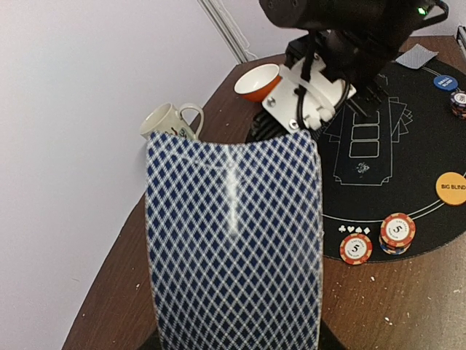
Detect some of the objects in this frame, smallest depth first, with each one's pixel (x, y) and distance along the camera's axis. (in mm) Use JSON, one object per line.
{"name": "red poker chip", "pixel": [397, 230], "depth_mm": 222}
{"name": "red poker chip", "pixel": [355, 249], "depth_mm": 260}
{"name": "black poker mat", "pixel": [392, 160], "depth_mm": 300}
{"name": "white mug", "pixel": [167, 118], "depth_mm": 454}

